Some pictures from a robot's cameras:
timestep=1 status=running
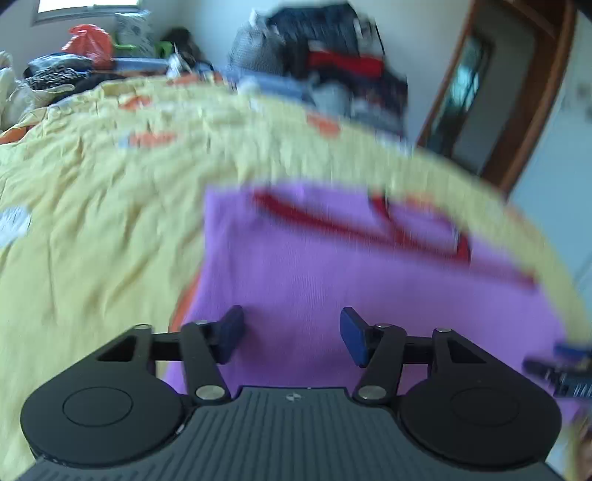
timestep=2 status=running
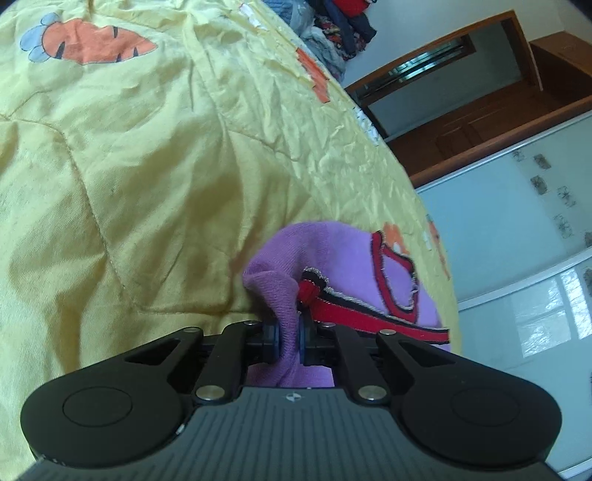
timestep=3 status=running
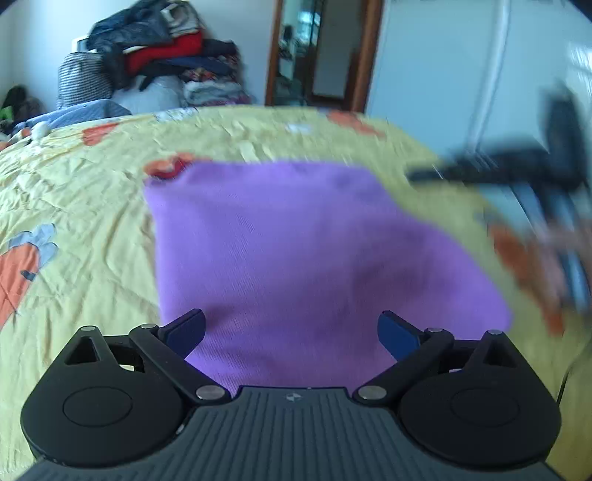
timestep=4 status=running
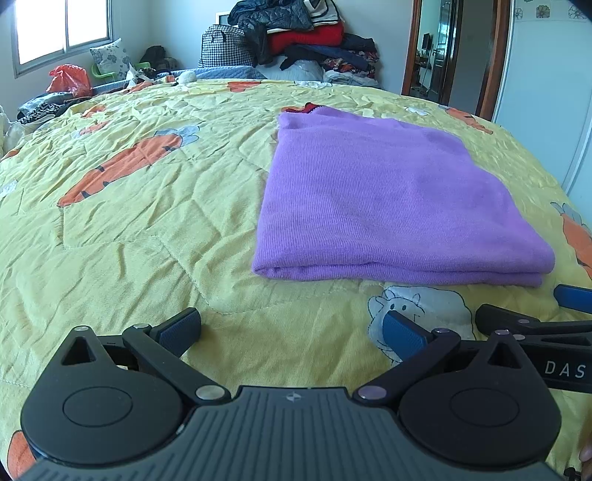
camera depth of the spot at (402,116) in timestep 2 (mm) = 3435
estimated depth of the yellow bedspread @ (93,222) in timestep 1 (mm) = 207
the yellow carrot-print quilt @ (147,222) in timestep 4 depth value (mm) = 205
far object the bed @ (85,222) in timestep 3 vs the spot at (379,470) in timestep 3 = bed @ (85,222) in timestep 3
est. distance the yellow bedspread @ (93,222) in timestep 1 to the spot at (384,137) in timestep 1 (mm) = 667
